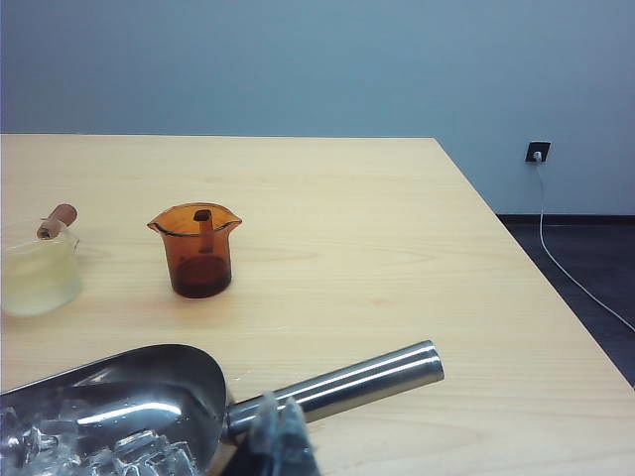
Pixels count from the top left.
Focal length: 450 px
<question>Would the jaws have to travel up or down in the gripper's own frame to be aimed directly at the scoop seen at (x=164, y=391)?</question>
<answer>down</answer>
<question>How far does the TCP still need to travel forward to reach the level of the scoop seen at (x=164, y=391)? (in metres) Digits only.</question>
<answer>0.095</answer>
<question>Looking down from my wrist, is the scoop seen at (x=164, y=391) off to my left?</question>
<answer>yes</answer>
